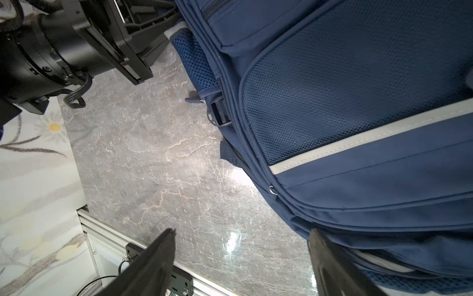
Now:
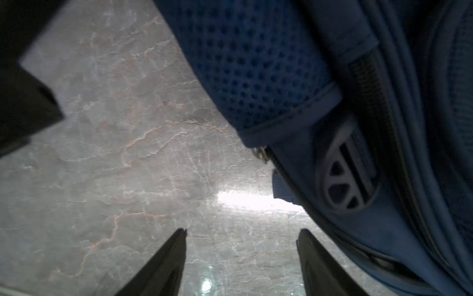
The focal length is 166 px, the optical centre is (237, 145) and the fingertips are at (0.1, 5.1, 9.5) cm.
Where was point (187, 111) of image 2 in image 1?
[209, 130]
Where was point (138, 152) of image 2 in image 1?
[176, 153]
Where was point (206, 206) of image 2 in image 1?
[220, 198]
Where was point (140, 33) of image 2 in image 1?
[178, 70]
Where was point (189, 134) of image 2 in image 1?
[210, 146]
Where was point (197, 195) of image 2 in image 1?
[215, 189]
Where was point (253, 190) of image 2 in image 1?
[254, 193]
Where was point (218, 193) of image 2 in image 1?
[229, 191]
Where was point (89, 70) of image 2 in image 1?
[145, 92]
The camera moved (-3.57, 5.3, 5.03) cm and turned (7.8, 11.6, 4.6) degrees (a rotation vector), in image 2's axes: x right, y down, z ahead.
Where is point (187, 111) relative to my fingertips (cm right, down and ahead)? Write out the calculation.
Same point in image 1: (209, 130)
Lens distortion: small
With the camera's turn undone = (209, 130) rotated by (-7.8, -11.6, -4.6) degrees = (173, 156)
Disparity in y = 156 - 111 = 45 px
Pixels from centre = 156 - 145 = 11 px
Depth = (focal length × move down - pixels from centre × move ahead) / disparity = (166 × 5.3 - 11 × 5.03) / 45 = (879.8 - 55.33) / 45 = 824.47 / 45 = 18.3 cm
Right of the camera ≈ -5.6 cm
Down from the camera ≈ -3.4 cm
Offset = (right, down, depth) - fingertips = (-5.6, -3.4, 18.3) - (0.1, 5.1, 9.5) = (-5.7, -8.5, 8.8) cm
Between the fingers? no
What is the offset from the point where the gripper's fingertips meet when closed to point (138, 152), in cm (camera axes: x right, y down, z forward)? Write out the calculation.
Same point in image 1: (176, 153)
Lens distortion: small
With the camera's turn undone = (176, 153) rotated by (-7.8, -11.6, -4.6) degrees = (134, 185)
Disparity in y = 185 - 152 = 33 px
Pixels from centre = 185 - 145 = 40 px
Depth = (focal length × move down - pixels from centre × move ahead) / disparity = (166 × 5.3 - 40 × 5.03) / 33 = (879.8 - 201.2) / 33 = 678.6 / 33 = 20.6 cm
Right of the camera = (x - centre x) × depth / focal length = (138 - 237) × 20.6 / 166 = -12.3 cm
Down from the camera = (y - centre y) × depth / focal length = (152 - 145) × 20.6 / 166 = 0.9 cm
Offset = (right, down, depth) - fingertips = (-12.3, 0.9, 20.6) - (0.1, 5.1, 9.5) = (-12.4, -4.2, 11.1) cm
Between the fingers? no
